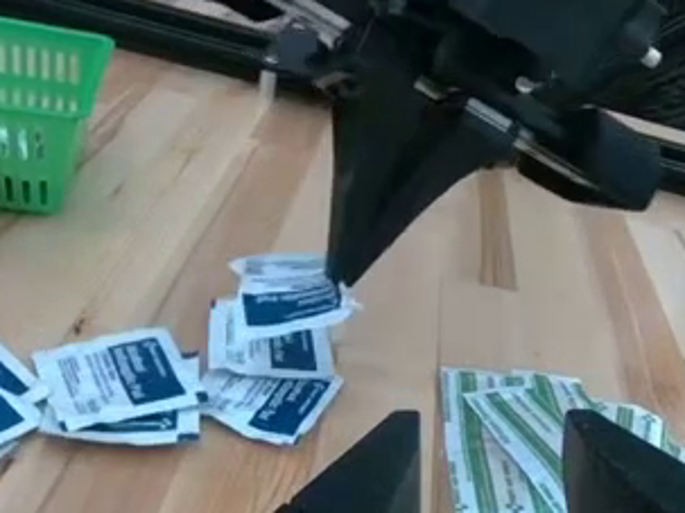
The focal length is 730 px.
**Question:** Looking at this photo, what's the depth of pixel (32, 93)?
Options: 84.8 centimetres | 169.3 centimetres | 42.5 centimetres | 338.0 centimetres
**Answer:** 42.5 centimetres

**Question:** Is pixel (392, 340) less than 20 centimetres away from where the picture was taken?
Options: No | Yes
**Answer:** No

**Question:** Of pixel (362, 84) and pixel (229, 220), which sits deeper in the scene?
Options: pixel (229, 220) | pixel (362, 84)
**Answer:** pixel (229, 220)

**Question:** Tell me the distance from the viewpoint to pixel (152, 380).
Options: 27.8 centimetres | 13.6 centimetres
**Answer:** 27.8 centimetres

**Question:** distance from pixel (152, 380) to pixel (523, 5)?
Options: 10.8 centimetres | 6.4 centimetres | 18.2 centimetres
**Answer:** 18.2 centimetres

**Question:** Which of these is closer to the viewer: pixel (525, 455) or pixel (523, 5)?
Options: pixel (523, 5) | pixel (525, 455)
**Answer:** pixel (523, 5)

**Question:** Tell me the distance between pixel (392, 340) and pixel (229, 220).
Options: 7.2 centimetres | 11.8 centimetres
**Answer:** 11.8 centimetres

